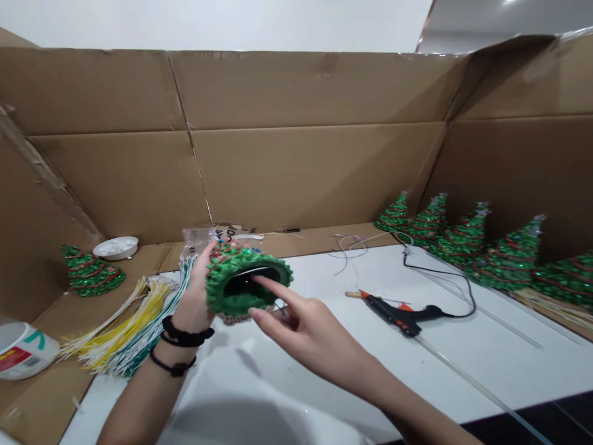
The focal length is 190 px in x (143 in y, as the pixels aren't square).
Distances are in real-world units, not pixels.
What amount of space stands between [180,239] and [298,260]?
1.354 ft

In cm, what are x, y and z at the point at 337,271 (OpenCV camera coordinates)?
(10.4, 17.5, 56.0)

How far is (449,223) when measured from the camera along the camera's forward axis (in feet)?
2.581

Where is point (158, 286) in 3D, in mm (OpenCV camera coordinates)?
(-315, 197, 395)

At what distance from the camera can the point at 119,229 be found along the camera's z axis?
515 mm

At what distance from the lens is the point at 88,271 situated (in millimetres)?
359

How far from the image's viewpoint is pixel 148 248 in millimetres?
562

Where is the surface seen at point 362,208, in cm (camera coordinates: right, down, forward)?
(23.9, -7.0, 79.4)

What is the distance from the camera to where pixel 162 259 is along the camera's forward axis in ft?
1.717

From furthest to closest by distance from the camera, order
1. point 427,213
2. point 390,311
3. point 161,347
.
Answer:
1. point 427,213
2. point 390,311
3. point 161,347

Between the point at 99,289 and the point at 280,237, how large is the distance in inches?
20.73

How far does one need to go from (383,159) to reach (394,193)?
18.9 centimetres

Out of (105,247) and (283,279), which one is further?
(105,247)

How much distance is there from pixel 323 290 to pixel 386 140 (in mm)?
609

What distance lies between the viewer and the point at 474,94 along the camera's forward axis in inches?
23.33

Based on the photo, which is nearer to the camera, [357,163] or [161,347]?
[161,347]

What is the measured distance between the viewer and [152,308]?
35.8 centimetres

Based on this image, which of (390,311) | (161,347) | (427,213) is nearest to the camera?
(161,347)

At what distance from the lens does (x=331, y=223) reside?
793 mm

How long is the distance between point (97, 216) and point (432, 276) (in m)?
0.953

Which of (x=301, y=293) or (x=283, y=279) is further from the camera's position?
(x=301, y=293)

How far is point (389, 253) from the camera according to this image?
65.7 centimetres

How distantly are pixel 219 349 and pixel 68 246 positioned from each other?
417 millimetres
